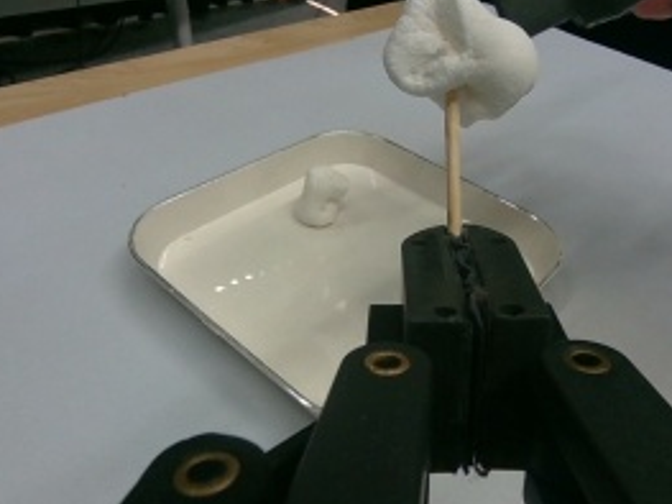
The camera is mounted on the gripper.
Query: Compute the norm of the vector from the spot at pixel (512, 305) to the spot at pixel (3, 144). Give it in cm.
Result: 33.1cm
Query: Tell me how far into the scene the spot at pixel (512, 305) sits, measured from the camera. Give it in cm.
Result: 7.9cm
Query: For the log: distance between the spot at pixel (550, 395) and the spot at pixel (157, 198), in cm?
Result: 26.0cm
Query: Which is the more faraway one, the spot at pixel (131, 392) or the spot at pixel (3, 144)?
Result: the spot at pixel (3, 144)
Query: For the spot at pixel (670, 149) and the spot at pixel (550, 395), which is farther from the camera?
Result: the spot at pixel (670, 149)
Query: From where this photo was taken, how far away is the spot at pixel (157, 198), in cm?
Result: 29.5cm
